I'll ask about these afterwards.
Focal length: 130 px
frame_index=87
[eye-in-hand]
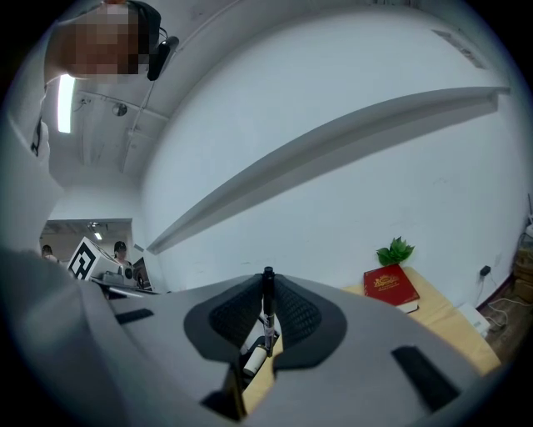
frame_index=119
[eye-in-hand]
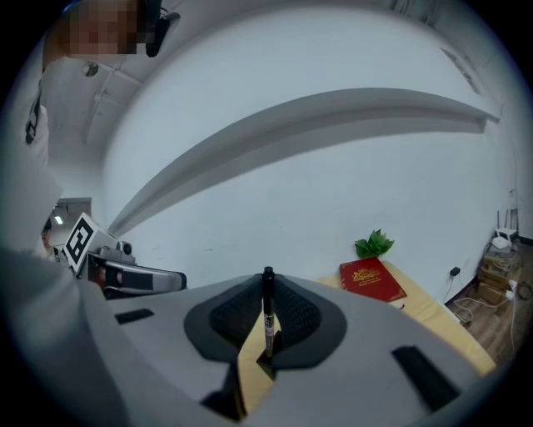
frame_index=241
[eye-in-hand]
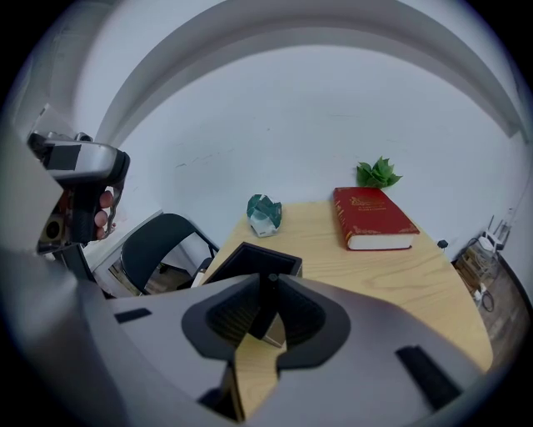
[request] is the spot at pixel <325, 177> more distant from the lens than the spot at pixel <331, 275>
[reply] yep
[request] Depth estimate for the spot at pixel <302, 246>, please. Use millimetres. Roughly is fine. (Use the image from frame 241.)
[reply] approx. 310 mm
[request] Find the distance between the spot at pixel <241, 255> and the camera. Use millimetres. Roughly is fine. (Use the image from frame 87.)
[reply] approx. 860 mm
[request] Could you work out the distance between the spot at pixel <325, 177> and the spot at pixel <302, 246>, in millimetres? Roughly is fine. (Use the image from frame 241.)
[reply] approx. 297 mm
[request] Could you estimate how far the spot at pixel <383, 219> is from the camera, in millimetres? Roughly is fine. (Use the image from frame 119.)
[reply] approx. 462 mm
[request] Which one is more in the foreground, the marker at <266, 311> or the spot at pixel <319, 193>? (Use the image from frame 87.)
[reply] the marker at <266, 311>
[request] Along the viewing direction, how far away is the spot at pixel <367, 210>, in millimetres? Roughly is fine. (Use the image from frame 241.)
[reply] approx. 296 mm
